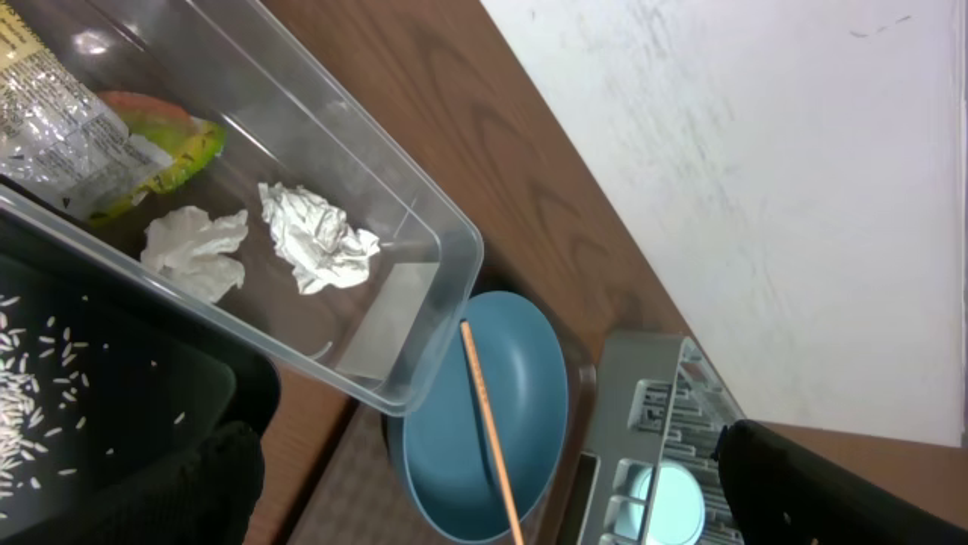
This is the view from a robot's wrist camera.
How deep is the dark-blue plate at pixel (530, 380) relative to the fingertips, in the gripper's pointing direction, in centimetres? 32.6 centimetres.
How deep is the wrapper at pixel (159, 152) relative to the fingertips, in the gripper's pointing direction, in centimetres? 18.1 centimetres.
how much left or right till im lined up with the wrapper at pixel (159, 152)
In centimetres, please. Left by 16.8 centimetres.
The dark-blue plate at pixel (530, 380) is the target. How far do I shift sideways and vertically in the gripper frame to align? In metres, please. Right by 0.042 metres, down by 0.241 metres.
